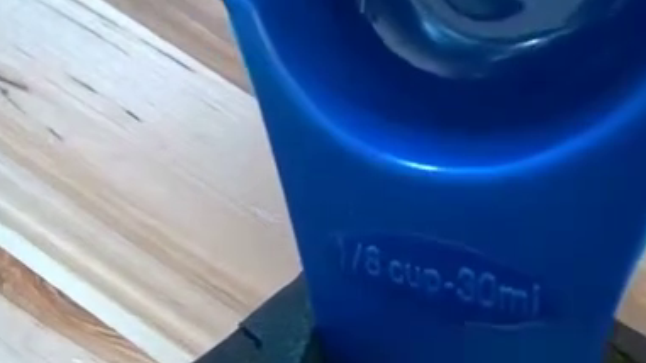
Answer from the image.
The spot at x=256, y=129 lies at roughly 149 mm from the camera.
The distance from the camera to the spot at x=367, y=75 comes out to 72 mm.
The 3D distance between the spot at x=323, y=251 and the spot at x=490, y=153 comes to 26 mm.
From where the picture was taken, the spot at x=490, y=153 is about 62 mm away.
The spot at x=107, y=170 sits 166 mm from the camera.
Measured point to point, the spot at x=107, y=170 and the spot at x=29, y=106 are 31 mm apart.
